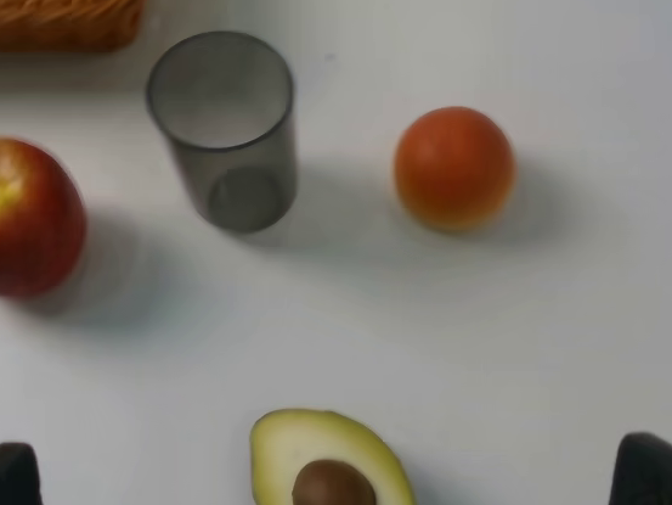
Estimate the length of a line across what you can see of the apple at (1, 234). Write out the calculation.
Actual span: about 7.6 cm
Edge pixels: (1, 138), (1, 296)
Span in pixels = 296 - 138 = 158 px
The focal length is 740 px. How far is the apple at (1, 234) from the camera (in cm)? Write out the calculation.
Depth = focal length * actual span / span in pixels = 740 * 7.6 / 158 = 35.6 cm
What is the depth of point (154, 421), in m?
0.372
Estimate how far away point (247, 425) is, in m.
0.370
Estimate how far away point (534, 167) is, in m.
0.427
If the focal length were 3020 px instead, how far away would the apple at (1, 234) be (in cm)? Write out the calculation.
Depth = focal length * actual span / span in pixels = 3020 * 7.6 / 158 = 145.3 cm
